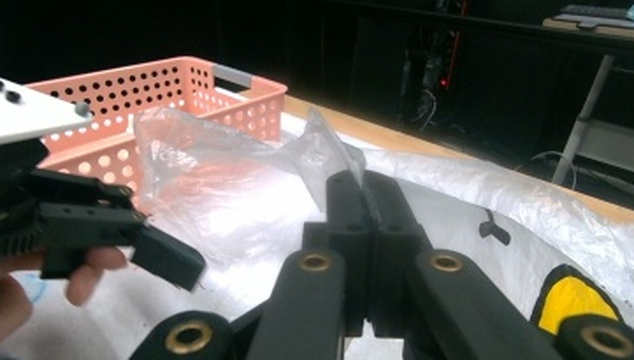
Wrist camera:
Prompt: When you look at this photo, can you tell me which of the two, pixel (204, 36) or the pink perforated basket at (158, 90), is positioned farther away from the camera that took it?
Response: pixel (204, 36)

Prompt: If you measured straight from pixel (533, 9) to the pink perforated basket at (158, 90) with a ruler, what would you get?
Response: ~67.5 inches

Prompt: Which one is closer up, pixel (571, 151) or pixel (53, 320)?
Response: pixel (53, 320)

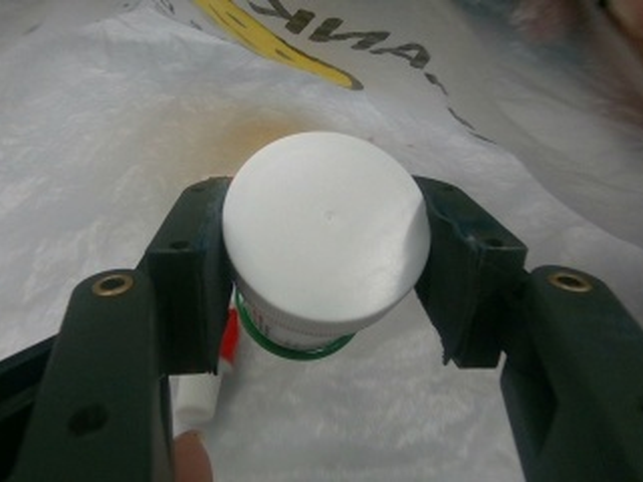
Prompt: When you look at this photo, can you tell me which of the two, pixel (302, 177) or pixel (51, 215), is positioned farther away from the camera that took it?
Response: pixel (51, 215)

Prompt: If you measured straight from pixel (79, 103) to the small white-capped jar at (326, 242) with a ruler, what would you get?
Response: ~10.0 inches

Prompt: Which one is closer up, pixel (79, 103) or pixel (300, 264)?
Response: pixel (300, 264)

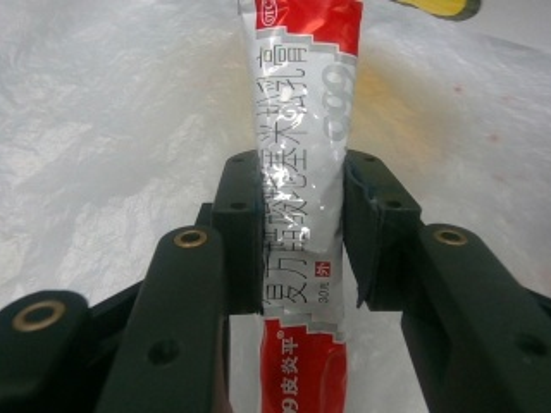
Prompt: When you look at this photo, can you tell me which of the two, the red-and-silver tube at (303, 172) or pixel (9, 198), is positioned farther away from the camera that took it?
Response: pixel (9, 198)

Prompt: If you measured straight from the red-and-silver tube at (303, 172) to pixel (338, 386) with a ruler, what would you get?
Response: ~2.1 inches

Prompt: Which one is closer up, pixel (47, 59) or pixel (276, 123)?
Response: pixel (276, 123)

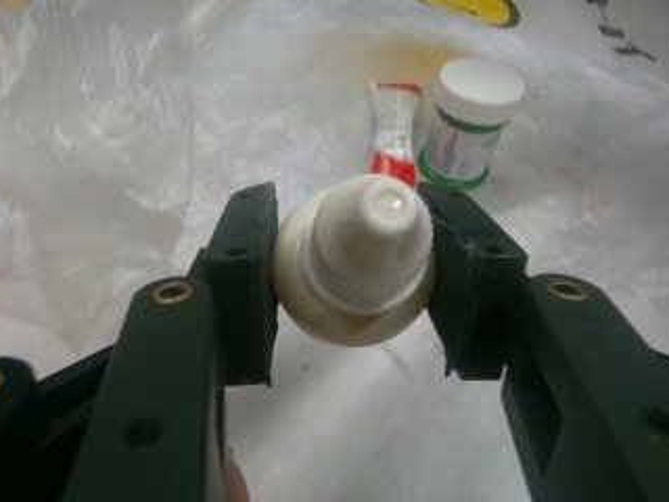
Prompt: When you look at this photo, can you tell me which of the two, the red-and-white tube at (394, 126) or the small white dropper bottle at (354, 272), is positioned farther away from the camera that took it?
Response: the red-and-white tube

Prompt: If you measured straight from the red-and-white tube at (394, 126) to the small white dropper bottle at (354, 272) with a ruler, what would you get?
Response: ~7.4 inches

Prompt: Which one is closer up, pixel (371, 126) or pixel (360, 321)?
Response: pixel (360, 321)

